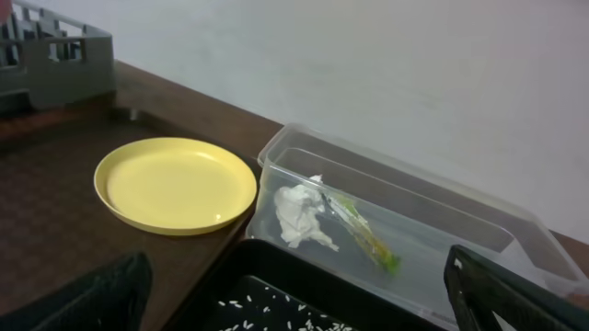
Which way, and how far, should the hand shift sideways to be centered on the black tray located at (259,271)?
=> left by 3.3 cm
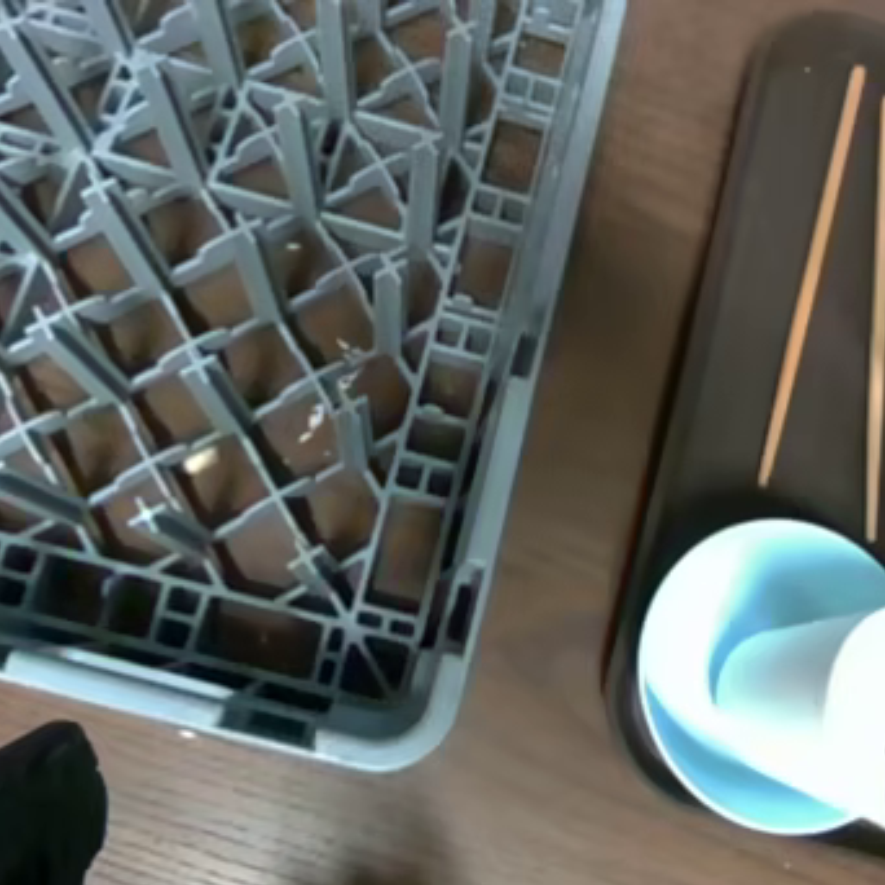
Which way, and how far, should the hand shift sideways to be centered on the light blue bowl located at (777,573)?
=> right by 11.9 cm
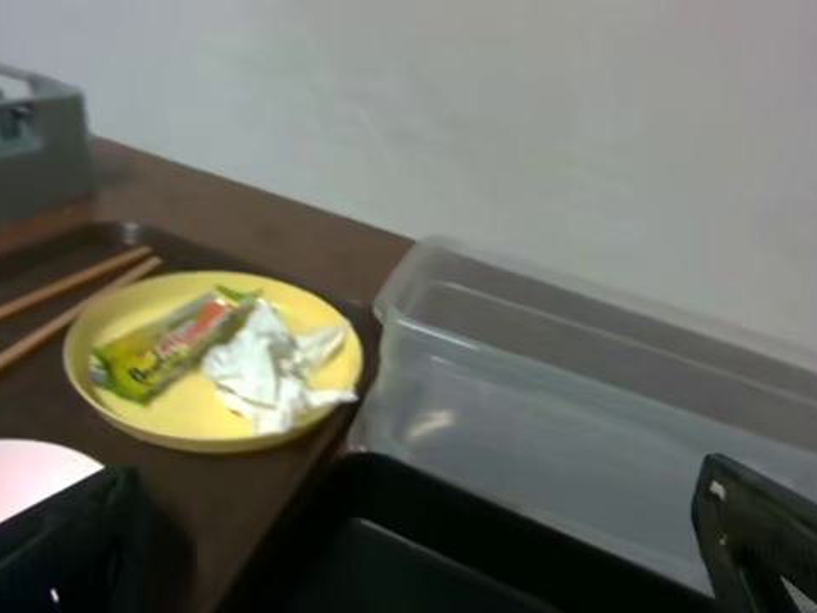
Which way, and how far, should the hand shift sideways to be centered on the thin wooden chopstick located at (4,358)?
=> left by 24.8 cm
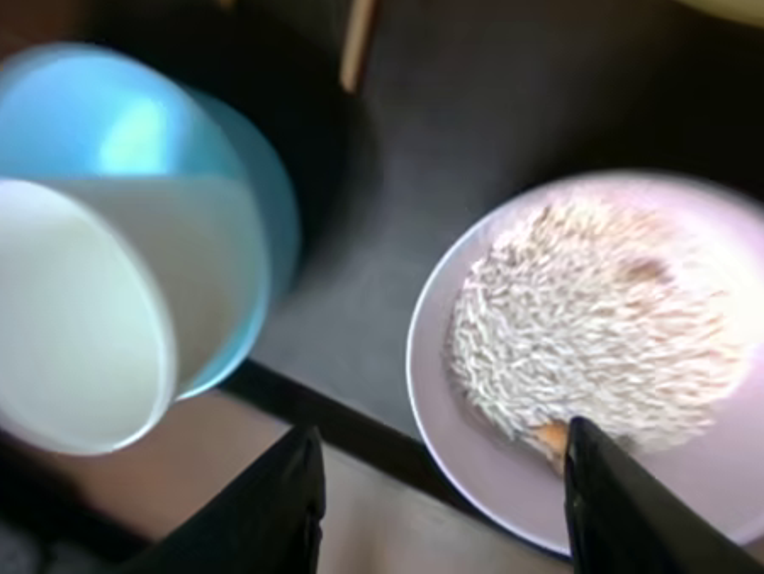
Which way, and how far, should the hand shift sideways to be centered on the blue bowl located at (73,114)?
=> left by 13.0 cm
